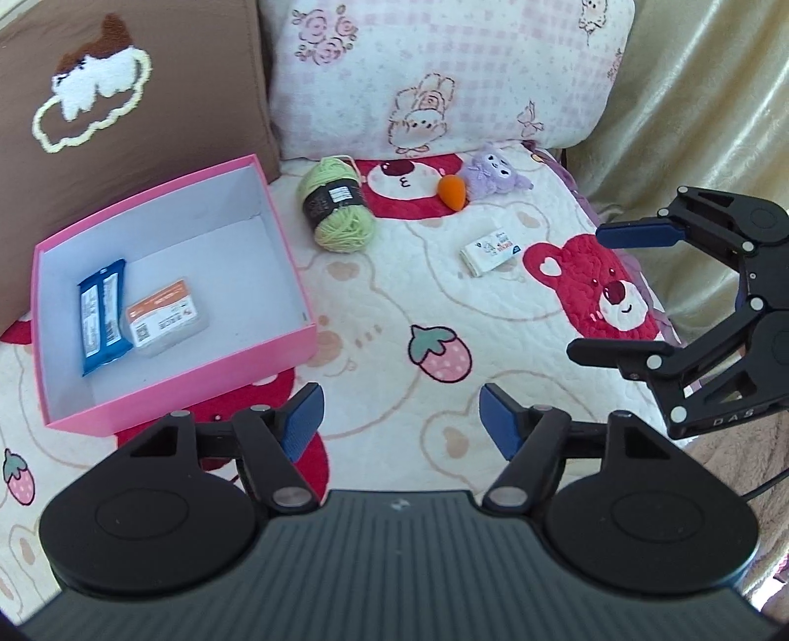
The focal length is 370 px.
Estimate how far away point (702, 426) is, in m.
0.101
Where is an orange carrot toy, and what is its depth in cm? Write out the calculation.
Location: (452, 193)
Edges: (440, 178), (466, 205)
Size in pixels = sqrt((466 - 440)**2 + (205 - 178)**2) = 37 px
Physical size ~ 5.3 cm
Depth = focal length * physical size / size in pixels = 370 * 5.3 / 37 = 53.0 cm
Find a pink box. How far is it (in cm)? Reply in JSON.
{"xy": [276, 348], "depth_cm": 30.2}
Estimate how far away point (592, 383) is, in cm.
42.7
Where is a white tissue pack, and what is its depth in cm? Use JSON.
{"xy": [489, 252], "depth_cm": 47.0}
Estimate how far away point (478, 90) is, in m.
0.473
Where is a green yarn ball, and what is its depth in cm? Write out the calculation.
Location: (338, 205)
Edges: (305, 217), (363, 196)
Size in pixels = sqrt((363 - 305)**2 + (217 - 196)**2) = 62 px
Physical size ~ 7.1 cm
Depth = focal length * physical size / size in pixels = 370 * 7.1 / 62 = 42.4 cm
